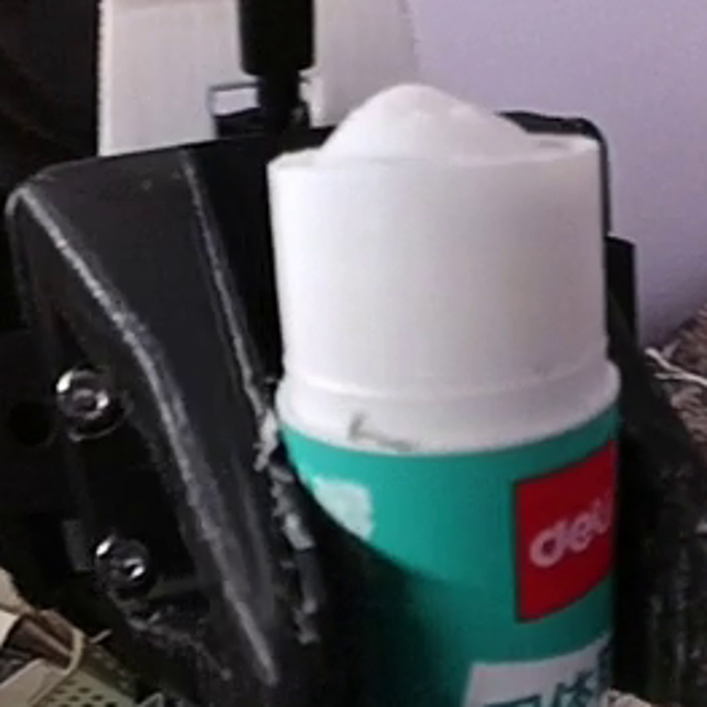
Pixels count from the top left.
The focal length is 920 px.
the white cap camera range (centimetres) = 5.1
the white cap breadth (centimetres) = 2.0
